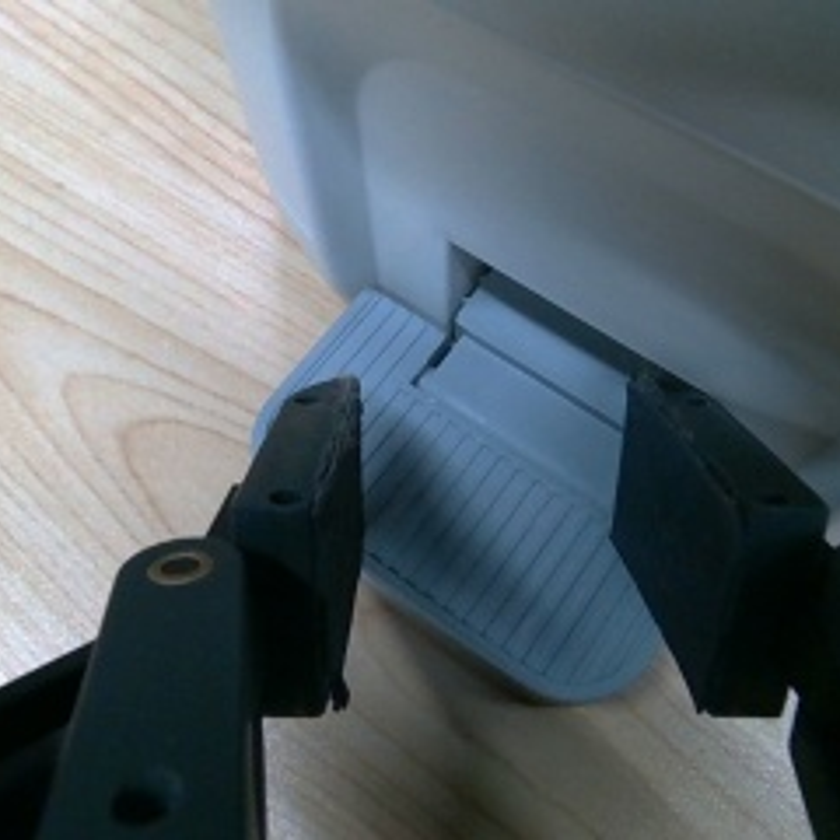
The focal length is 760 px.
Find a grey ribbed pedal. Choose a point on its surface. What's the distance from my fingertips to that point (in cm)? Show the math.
Where the fingertips would meet: at (489, 463), depth ≈ 11.2 cm
Grey ribbed pedal: at (488, 554), depth ≈ 11.2 cm
Forward = object depth - fingertip depth = 11.2 - 11.2 = 0.0 cm
Right of the fingertips ≈ 0.0 cm
Down from the fingertips ≈ 1.3 cm
Distance = √(forward² + right² + down²) = √(0.0² + 0.0² + 1.3²) = 1.3 cm
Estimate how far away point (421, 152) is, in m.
0.087
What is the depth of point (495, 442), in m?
0.102
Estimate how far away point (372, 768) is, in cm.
10.8
